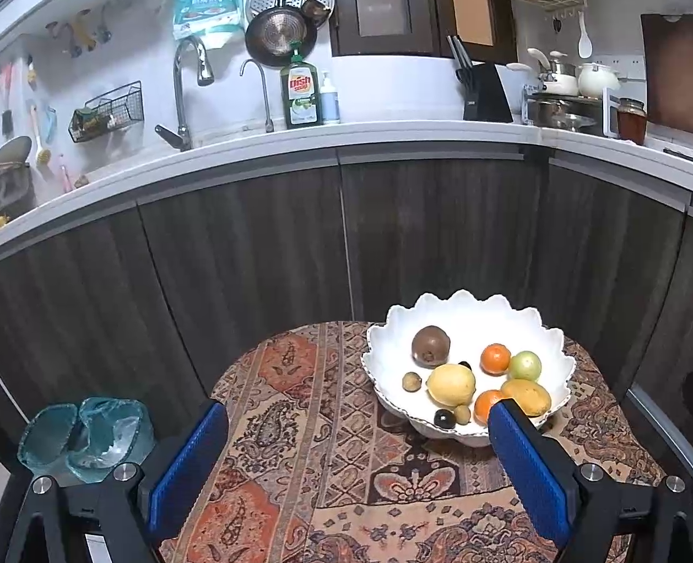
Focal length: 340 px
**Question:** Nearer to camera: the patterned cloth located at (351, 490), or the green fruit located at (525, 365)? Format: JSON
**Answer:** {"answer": "patterned cloth"}

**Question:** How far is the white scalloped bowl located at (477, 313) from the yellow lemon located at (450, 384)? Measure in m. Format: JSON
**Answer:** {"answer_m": 0.18}

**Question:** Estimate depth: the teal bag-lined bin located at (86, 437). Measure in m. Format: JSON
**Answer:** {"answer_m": 0.64}

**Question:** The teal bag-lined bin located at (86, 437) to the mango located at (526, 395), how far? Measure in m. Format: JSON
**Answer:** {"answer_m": 1.00}

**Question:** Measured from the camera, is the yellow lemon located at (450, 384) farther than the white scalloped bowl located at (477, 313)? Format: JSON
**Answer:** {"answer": false}

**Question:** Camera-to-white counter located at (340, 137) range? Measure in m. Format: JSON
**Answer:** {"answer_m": 0.55}

